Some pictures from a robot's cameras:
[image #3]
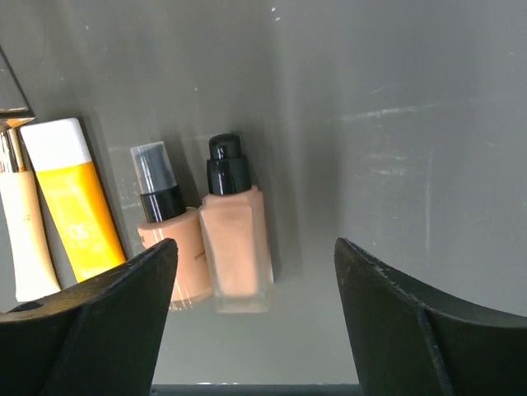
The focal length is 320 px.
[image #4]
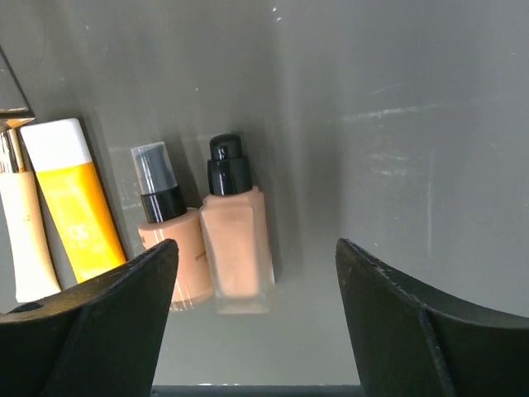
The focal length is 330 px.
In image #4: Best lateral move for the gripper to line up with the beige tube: left.
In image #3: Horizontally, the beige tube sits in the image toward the left.
